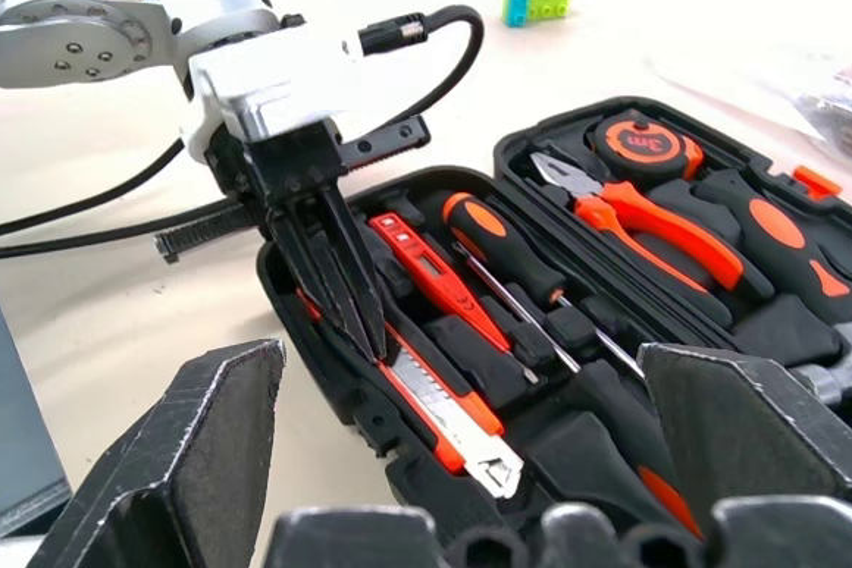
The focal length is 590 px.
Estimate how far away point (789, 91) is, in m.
0.421
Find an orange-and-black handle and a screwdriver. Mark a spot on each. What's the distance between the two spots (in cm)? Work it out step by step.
Orange-and-black handle: pixel (776, 242), depth ~ 29.3 cm
Screwdriver: pixel (437, 279), depth ~ 27.8 cm
Offset across the image ~ 17.2 cm
Depth offset = 29.3 - 27.8 = 1.5 cm
Straight-line distance = sqrt(offset across the image**2 + depth offset**2) = sqrt(17.2**2 + 1.5**2) = 17.3 cm
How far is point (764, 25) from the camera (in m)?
0.462
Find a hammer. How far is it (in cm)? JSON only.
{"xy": [795, 264], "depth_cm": 28.5}
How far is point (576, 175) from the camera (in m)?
0.333
